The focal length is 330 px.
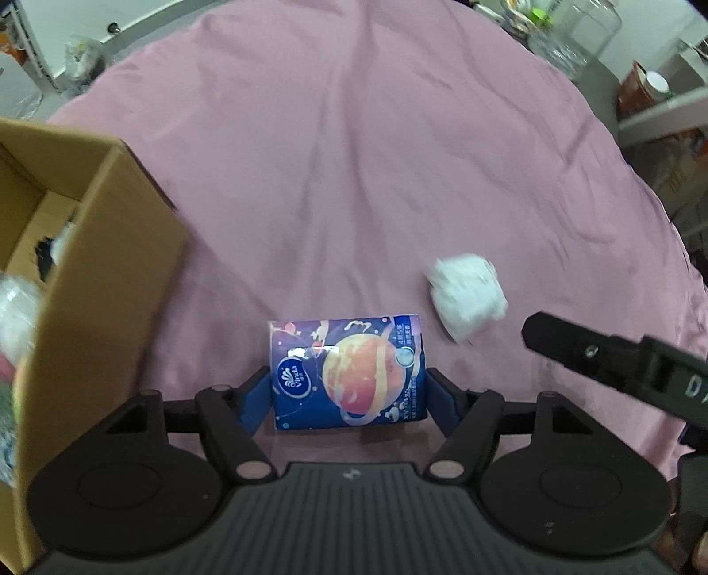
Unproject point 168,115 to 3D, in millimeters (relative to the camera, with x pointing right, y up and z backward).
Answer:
(-137, 134, -192)

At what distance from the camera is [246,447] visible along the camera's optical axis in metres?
0.067

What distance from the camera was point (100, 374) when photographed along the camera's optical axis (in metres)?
0.113

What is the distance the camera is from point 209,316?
168 millimetres

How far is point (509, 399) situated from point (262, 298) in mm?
160

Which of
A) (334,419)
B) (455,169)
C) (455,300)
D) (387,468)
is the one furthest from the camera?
(455,169)

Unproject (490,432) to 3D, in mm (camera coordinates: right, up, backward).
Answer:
(36, -35, -73)

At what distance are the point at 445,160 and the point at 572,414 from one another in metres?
0.196

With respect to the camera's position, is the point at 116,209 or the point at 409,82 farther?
the point at 409,82

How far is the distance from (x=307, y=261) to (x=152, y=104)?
0.186m

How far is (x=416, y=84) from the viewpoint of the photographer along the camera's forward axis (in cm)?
23.3

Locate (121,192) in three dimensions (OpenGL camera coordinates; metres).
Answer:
(-0.086, 0.038, -0.097)

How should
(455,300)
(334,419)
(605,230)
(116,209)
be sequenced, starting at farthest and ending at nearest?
(605,230), (455,300), (334,419), (116,209)

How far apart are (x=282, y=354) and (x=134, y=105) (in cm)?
23.5

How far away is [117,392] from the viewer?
5.08 inches

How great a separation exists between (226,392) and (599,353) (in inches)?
5.28

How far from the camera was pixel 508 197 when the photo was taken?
0.223 meters

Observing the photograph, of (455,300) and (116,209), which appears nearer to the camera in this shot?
(116,209)

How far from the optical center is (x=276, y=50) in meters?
0.220

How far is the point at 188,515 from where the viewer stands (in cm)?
4.3

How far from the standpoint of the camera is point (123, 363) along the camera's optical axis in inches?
5.18

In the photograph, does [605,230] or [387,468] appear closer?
[387,468]

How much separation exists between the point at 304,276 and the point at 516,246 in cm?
15.0
